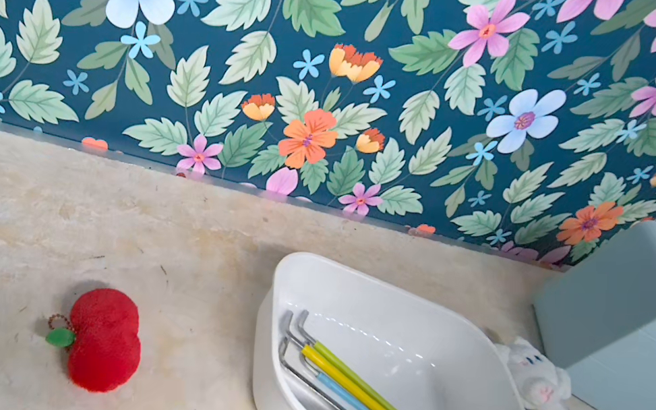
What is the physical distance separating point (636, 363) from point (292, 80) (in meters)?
0.464

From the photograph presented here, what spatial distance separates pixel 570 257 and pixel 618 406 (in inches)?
10.41

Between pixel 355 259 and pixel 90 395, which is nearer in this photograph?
pixel 90 395

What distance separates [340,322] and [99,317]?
0.862 feet

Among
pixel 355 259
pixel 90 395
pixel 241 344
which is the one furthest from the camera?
pixel 355 259

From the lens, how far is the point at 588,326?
63.2cm

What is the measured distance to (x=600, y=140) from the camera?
0.707m

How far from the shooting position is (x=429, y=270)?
2.257 ft

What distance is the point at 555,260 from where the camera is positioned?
86.3cm

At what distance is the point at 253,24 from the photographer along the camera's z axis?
464 millimetres

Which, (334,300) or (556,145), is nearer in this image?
(334,300)

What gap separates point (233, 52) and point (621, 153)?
1.753 ft

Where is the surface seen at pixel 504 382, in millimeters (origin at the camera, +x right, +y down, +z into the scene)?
(146, 148, 471)

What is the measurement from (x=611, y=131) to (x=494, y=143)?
144mm

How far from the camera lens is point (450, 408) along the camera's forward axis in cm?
49.1

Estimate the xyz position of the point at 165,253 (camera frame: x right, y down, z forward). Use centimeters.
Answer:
(-16.7, 4.7, 44.1)

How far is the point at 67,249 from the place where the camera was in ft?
1.233

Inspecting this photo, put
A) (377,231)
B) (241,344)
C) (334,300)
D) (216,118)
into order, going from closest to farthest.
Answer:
(241,344) < (334,300) < (216,118) < (377,231)

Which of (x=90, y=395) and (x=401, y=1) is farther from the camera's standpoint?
(x=401, y=1)

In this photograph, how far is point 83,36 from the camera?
41.3 centimetres

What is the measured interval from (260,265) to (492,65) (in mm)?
332

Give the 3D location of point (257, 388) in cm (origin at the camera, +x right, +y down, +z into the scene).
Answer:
(-6.1, 14.4, 37.8)

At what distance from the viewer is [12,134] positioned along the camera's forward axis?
0.433 meters
